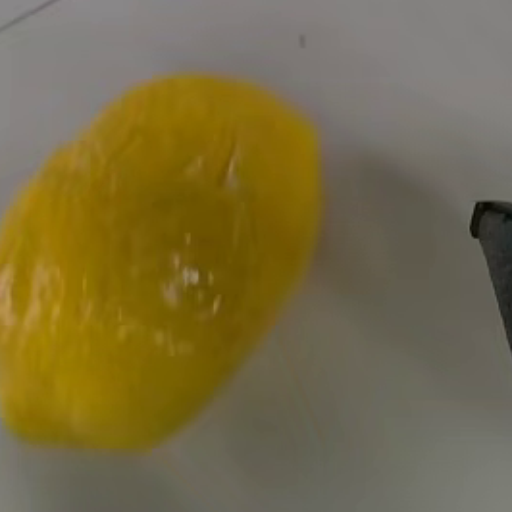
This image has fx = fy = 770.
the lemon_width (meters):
0.05
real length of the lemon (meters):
0.07
